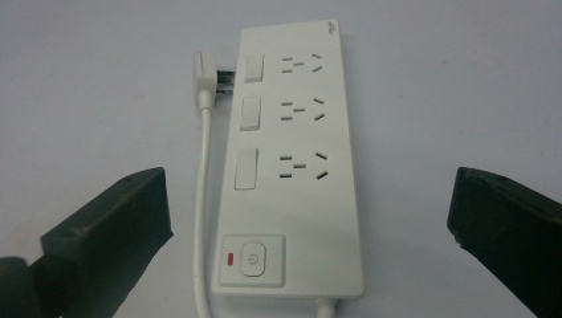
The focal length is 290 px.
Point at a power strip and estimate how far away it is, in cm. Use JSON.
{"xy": [288, 249], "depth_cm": 16.5}
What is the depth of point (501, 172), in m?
0.19
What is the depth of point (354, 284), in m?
0.15
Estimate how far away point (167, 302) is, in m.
0.18
